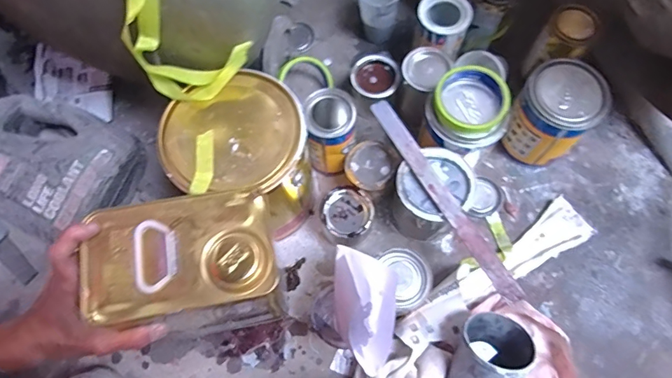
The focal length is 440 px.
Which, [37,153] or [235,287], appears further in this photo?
[37,153]

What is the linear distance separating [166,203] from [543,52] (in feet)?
1.855

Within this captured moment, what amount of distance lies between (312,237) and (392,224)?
12.1cm

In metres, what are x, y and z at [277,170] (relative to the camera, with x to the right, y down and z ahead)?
(-0.063, -0.020, 0.479)

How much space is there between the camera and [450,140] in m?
0.581

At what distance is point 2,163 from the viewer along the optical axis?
638 mm

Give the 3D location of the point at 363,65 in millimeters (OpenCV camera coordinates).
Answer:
(42, -192, 690)

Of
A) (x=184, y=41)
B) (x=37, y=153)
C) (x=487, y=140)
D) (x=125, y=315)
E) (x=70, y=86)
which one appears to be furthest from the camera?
(x=70, y=86)

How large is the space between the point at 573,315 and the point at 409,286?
0.918 feet

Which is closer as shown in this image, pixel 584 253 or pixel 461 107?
pixel 461 107

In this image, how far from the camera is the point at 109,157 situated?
623 mm

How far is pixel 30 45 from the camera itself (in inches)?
32.01

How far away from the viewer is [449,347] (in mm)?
568

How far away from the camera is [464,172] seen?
58.0 centimetres

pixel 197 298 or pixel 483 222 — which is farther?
pixel 483 222

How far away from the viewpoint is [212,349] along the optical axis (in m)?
0.617

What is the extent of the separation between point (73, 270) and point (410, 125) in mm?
509

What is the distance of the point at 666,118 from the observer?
682 millimetres

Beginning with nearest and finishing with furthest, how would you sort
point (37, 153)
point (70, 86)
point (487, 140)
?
point (487, 140)
point (37, 153)
point (70, 86)

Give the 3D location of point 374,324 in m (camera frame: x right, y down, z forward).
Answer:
(0.044, 0.154, 0.502)

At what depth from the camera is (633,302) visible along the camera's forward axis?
24.57 inches

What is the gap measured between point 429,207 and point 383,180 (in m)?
0.085

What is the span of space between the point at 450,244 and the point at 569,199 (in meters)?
0.200
